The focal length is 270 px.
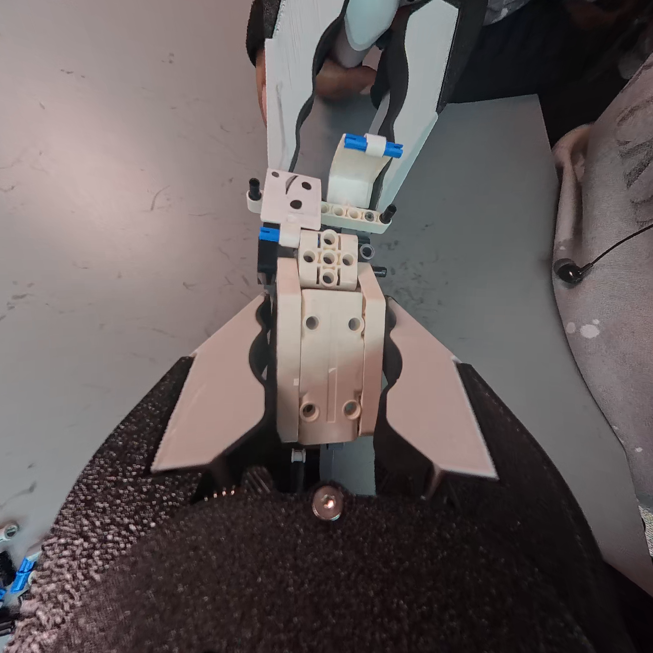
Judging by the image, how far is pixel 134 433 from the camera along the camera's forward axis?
2.67 inches

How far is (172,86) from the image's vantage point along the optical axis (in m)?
0.209

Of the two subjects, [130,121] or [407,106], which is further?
[130,121]

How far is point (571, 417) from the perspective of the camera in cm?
19.3

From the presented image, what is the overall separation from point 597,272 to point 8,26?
462 mm

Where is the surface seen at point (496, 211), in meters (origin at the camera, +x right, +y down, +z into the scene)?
(0.138, -0.093, 0.221)

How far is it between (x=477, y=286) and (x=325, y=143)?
162 millimetres

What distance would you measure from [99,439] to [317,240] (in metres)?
0.167

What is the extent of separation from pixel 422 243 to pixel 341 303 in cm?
13.6

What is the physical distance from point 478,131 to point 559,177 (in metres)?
0.081

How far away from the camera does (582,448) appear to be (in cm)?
18.9

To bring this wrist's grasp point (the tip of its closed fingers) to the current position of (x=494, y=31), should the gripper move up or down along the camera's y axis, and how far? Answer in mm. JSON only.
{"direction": "up", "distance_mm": 232}

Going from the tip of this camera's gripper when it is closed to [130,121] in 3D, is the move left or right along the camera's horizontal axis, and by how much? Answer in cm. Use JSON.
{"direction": "left", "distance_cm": 14.2}

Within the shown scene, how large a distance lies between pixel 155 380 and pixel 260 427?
13.1 centimetres

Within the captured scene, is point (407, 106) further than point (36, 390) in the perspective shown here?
No

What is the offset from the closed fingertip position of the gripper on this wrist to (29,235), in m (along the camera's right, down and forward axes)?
(-0.189, -0.044, 0.022)

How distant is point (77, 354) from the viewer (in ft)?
0.540

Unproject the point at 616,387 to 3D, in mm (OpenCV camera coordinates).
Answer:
(198, 42, 187)

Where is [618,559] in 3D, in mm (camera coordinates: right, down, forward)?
(189, 151, 177)

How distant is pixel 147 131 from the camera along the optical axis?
199 mm

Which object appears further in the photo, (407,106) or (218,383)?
(407,106)

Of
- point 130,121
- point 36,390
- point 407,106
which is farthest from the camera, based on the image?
point 130,121

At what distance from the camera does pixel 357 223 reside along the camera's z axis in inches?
5.20

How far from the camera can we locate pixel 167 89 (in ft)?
0.681

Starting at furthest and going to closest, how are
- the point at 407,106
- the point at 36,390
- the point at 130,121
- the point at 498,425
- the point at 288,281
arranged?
the point at 130,121 → the point at 36,390 → the point at 407,106 → the point at 288,281 → the point at 498,425

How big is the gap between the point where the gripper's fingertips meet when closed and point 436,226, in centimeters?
12.2

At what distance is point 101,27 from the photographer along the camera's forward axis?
0.692 feet
